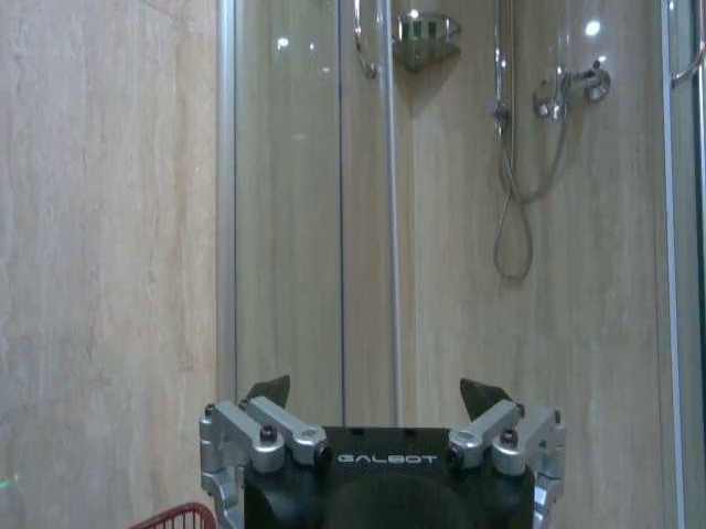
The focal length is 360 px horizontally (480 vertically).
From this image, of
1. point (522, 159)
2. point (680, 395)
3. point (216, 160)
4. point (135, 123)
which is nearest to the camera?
point (680, 395)

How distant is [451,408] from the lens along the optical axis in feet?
4.500

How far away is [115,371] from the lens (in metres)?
0.714

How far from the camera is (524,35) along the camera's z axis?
1231 mm

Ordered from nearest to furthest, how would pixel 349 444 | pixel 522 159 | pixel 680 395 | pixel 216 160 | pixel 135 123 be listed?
pixel 349 444 → pixel 680 395 → pixel 135 123 → pixel 216 160 → pixel 522 159

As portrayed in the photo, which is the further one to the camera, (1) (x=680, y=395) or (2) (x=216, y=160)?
(2) (x=216, y=160)

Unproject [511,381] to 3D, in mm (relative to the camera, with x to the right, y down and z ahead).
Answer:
(533, 291, 1232)

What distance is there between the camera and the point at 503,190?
1.270 metres

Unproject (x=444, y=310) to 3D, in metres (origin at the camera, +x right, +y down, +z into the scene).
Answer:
(0.345, 0.122, 1.414)

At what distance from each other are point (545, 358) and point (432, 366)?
16.34 inches

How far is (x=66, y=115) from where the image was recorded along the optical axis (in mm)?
667

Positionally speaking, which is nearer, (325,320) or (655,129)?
(325,320)

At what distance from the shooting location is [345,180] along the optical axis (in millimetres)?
635

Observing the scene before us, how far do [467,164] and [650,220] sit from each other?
1.894 feet

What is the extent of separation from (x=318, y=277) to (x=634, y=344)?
93.2 cm

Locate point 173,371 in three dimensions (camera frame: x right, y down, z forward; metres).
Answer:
(-0.401, 0.171, 0.794)

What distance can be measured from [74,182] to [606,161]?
1339mm

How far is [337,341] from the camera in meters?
0.639

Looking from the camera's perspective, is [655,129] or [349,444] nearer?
[349,444]

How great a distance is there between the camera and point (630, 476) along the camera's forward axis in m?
1.011

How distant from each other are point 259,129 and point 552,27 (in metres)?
0.996

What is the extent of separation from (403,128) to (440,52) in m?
0.260

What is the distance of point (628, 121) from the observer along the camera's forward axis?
103.8 cm
